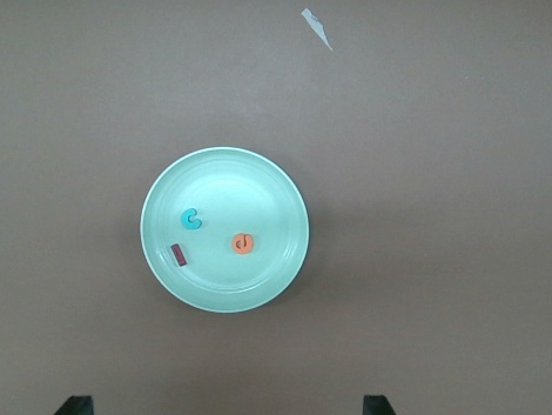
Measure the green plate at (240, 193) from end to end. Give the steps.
Actual size ~ 19.7 cm
Edge pixels: (165, 170), (283, 288)
Apparent size = sqrt((283 - 165)**2 + (288 - 170)**2) = 167 px
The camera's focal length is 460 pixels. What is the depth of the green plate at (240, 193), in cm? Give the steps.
Depth = focal length * actual size / apparent size = 460 * 19.7 / 167 = 54.3 cm
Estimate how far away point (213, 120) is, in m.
0.536
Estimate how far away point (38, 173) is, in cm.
54.9
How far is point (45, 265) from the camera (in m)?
0.571
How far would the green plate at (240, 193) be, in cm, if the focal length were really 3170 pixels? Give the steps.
Depth = focal length * actual size / apparent size = 3170 * 19.7 / 167 = 373.9 cm
